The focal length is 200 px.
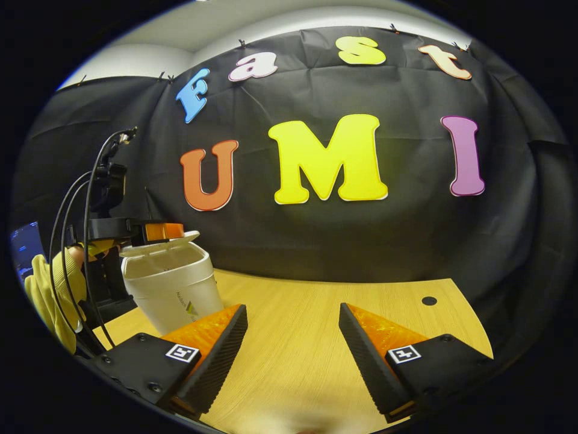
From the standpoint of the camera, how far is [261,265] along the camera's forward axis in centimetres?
73.4

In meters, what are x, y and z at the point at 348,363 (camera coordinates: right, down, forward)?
(0.124, 0.359, 0.284)

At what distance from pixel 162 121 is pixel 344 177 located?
1091 mm

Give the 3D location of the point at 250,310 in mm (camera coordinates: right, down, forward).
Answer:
(-126, 333, 532)

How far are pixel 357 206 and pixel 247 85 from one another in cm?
72.4

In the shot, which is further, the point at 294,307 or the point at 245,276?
the point at 245,276

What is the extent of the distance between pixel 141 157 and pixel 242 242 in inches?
35.62

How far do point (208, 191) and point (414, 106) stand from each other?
86.2cm

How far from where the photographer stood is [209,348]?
0.08 meters

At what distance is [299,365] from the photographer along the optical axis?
0.30m

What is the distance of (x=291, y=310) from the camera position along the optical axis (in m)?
0.52

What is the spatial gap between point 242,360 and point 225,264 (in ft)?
1.74

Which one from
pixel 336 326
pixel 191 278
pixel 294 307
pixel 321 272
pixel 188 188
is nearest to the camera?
pixel 191 278

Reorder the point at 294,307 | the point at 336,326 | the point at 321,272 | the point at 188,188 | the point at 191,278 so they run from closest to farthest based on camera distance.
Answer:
the point at 191,278
the point at 336,326
the point at 294,307
the point at 321,272
the point at 188,188

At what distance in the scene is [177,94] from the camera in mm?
783

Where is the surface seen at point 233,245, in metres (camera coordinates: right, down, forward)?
(-0.229, 0.131, 0.756)

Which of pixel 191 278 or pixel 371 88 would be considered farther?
pixel 371 88

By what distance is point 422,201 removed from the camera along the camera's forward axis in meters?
0.47

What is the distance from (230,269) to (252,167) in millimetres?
500

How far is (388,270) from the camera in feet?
1.88

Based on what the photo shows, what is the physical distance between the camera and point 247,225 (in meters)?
0.71

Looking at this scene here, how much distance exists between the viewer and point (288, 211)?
25.15 inches

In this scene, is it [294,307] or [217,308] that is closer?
[217,308]
